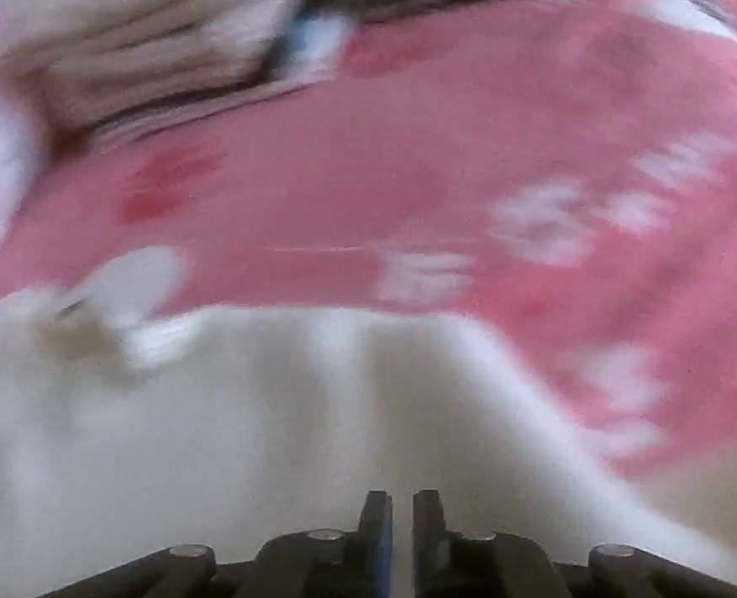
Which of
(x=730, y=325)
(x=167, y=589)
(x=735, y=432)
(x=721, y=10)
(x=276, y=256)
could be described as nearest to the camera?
(x=167, y=589)

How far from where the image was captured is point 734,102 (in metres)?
0.282

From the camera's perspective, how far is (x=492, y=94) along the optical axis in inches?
14.33

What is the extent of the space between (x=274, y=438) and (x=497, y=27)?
0.368m

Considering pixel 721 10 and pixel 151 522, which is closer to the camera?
pixel 151 522

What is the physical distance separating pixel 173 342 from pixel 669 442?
193 mm

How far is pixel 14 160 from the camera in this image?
520 millimetres

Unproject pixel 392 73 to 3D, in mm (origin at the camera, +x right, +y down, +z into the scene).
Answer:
(16, -165, 441)

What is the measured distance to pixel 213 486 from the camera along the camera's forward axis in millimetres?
203

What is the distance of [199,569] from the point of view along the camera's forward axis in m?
0.078

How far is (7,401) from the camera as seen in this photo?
28.5 cm

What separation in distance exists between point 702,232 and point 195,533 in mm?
216

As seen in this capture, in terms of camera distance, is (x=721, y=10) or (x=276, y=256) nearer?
(x=276, y=256)

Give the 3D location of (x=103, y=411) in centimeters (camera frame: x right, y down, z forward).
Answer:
(-11.3, 4.6, 25.0)

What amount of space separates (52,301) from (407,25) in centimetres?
35.3

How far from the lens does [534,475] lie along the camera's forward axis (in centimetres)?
13.0

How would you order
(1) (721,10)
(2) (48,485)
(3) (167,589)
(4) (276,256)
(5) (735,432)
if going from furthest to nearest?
(1) (721,10) → (4) (276,256) → (2) (48,485) → (5) (735,432) → (3) (167,589)

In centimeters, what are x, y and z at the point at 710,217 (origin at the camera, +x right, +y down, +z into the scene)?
(13.5, -3.5, 22.5)

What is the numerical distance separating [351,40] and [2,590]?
0.482m

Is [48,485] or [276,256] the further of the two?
[276,256]

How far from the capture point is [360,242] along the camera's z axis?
0.296 meters

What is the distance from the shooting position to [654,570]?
2.93 inches
